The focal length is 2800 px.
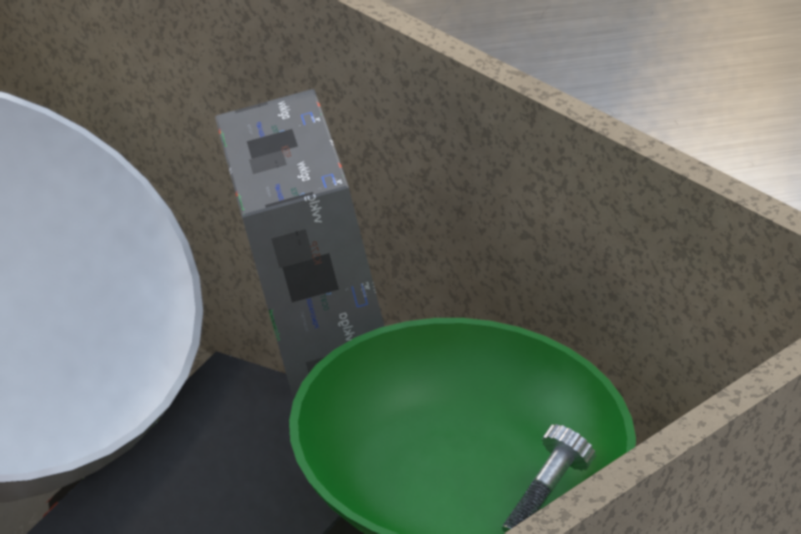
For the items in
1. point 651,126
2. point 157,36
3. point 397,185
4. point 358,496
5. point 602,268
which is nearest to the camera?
point 358,496

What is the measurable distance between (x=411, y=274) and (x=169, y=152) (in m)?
0.150

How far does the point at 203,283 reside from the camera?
1.263m

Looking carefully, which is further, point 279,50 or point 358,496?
point 279,50

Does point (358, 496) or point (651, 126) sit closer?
point (358, 496)

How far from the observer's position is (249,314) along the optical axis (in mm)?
1246

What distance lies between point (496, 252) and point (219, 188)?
0.556 feet

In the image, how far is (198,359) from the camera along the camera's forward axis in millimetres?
1278

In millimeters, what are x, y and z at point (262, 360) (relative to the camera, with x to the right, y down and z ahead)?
(-62, 42, 1254)

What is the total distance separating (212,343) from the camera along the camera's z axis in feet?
4.190

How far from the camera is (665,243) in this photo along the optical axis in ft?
3.386

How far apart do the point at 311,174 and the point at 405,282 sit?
14.2 centimetres

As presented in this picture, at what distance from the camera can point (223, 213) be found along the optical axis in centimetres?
122.9

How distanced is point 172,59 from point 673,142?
337 millimetres

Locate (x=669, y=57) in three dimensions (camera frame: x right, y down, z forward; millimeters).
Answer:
(146, -113, 1518)

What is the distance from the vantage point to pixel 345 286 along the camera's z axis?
3.375ft

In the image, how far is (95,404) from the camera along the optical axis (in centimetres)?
108.6

